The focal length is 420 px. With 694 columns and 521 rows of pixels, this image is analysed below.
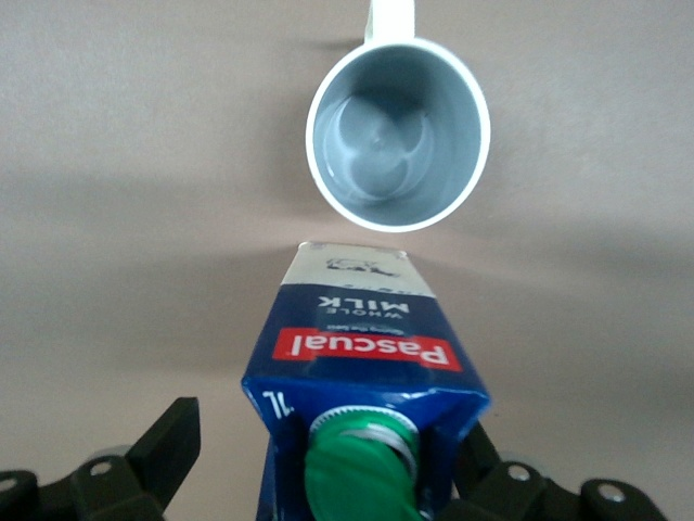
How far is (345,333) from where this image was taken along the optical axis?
0.478 ft

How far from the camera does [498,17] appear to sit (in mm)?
257

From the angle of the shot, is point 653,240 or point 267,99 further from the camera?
point 653,240

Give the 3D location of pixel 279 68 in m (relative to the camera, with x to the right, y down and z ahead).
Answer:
(-0.045, -0.123, 0.263)

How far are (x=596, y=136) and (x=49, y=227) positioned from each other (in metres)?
0.374

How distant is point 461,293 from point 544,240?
2.68 inches

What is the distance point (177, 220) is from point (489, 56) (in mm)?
230

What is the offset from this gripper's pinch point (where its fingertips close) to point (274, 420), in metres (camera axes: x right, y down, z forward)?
(-0.011, -0.018, -0.045)

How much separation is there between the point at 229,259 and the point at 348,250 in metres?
0.086

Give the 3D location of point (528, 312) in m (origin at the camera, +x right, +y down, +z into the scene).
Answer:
(0.129, 0.034, 0.304)

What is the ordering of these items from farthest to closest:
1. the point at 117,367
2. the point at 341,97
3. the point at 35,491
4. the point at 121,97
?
the point at 117,367 > the point at 121,97 > the point at 341,97 > the point at 35,491

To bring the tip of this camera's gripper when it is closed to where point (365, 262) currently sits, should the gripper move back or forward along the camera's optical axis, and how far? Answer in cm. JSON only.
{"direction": "forward", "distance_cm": 8.2}

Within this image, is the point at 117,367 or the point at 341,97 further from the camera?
the point at 117,367

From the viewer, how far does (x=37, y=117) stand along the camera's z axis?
0.269 meters

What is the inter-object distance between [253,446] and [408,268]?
0.197m

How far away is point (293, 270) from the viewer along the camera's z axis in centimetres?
21.9

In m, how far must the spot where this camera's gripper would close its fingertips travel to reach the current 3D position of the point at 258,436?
0.190

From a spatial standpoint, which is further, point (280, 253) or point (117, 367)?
point (117, 367)

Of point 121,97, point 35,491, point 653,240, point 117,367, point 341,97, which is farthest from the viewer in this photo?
point 117,367

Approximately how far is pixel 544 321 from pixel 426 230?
0.112m

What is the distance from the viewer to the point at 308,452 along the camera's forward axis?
11.7 cm

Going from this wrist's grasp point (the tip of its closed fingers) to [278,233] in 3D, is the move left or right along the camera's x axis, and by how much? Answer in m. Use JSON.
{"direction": "left", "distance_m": 0.039}

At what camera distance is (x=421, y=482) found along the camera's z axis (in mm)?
127

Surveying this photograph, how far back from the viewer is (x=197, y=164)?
27.7 cm

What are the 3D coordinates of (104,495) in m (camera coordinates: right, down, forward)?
(-0.055, 0.052, 0.093)

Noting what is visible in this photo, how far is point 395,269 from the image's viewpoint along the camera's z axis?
0.790 feet

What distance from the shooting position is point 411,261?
29.4 centimetres
